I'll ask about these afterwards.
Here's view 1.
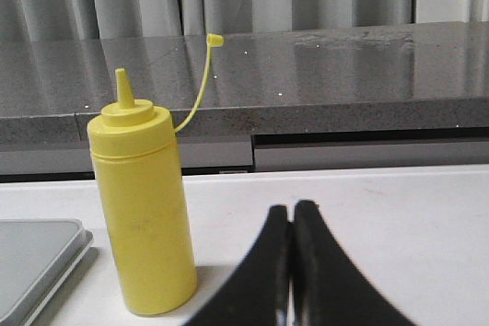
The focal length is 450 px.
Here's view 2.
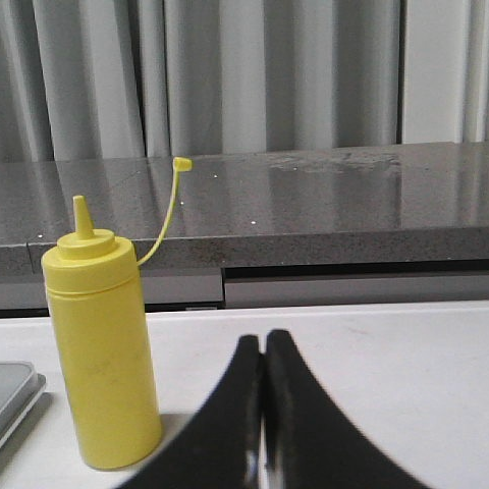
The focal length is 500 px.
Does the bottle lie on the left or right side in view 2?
left
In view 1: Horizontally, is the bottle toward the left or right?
left
